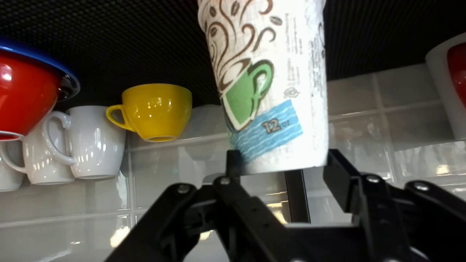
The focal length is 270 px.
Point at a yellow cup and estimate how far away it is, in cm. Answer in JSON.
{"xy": [156, 112], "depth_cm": 33.4}
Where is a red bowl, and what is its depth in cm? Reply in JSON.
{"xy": [25, 91], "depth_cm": 21.2}
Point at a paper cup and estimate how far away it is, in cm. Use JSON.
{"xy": [273, 87], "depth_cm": 14.1}
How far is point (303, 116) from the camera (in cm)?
14.4
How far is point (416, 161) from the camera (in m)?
0.35
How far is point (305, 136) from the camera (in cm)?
14.4
